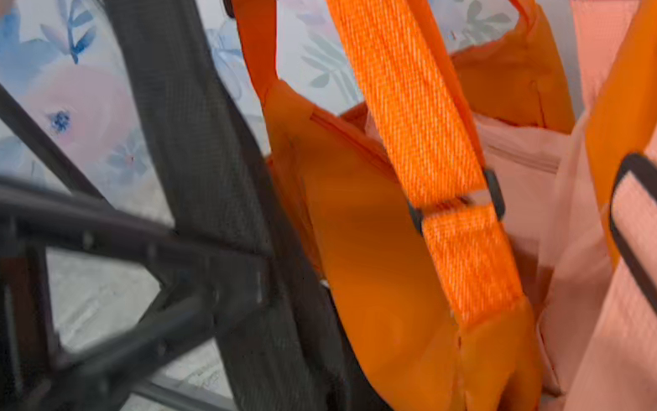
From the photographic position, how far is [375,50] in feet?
0.498

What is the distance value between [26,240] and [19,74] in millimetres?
672

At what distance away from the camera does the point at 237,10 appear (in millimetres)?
309

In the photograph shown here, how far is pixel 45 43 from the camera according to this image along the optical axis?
0.759 m

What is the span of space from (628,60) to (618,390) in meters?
0.092

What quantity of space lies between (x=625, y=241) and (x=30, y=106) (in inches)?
29.90

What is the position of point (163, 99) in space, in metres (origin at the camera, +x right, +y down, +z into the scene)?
(-0.043, -0.027, 0.168)

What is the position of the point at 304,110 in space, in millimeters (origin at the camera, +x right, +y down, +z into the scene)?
(-12, -57, 373)

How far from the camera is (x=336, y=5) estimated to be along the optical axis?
0.492 feet

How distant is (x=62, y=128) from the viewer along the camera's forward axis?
0.794m

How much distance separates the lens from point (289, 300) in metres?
0.184

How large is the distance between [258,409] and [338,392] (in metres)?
0.027

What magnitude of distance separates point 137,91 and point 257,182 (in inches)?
1.52

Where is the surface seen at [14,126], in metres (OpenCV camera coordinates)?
(-0.222, -0.055, 0.478)

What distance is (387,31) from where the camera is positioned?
14.9 cm

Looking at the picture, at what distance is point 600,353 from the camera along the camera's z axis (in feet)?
0.529

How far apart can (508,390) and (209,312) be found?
118 millimetres

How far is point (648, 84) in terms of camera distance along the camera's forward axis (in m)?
0.143

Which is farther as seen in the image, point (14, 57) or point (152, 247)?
point (14, 57)
